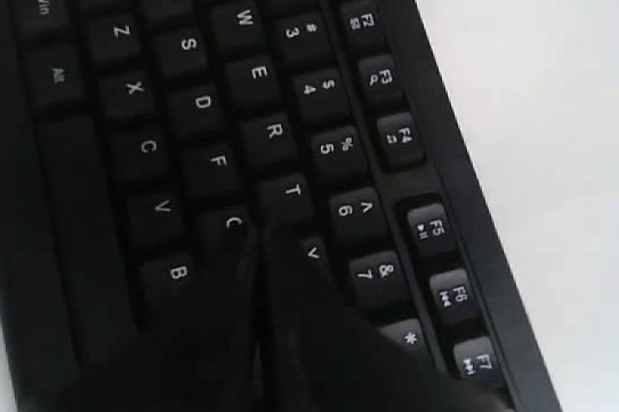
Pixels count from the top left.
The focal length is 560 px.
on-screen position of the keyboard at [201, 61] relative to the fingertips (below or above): Above.
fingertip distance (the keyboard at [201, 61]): 3 inches.
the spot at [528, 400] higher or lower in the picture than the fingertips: Lower.
